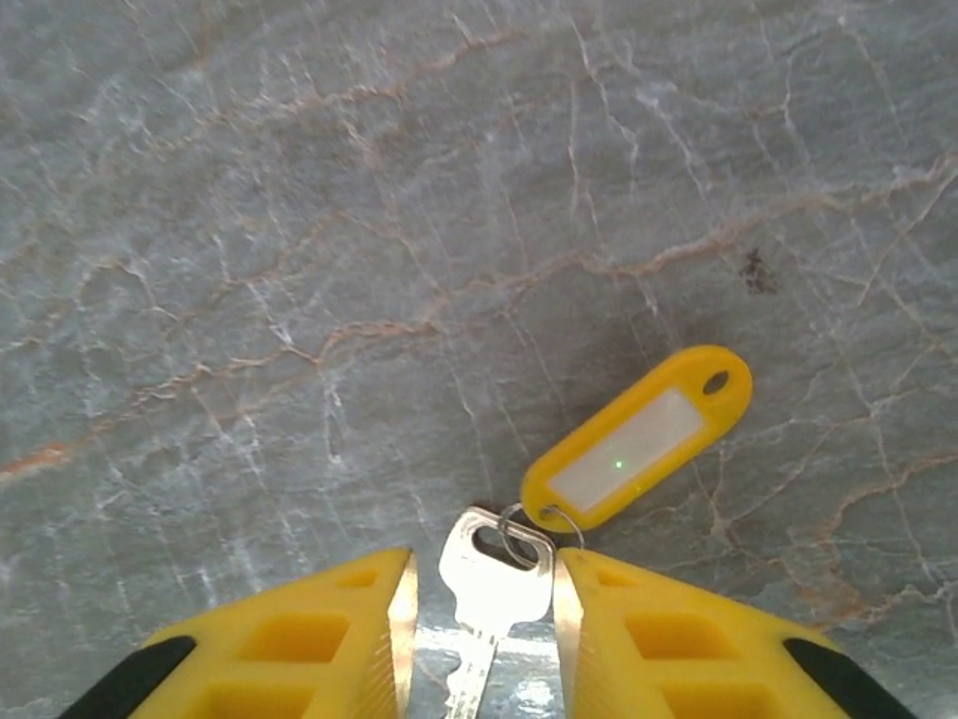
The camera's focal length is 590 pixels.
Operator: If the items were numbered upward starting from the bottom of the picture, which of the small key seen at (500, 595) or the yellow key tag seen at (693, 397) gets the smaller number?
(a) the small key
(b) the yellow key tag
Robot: (a) the small key
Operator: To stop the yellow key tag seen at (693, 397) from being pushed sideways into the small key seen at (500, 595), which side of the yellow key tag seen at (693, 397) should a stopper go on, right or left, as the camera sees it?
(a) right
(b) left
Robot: (b) left
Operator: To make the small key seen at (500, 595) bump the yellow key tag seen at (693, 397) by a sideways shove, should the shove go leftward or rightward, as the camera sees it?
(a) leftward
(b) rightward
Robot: (b) rightward
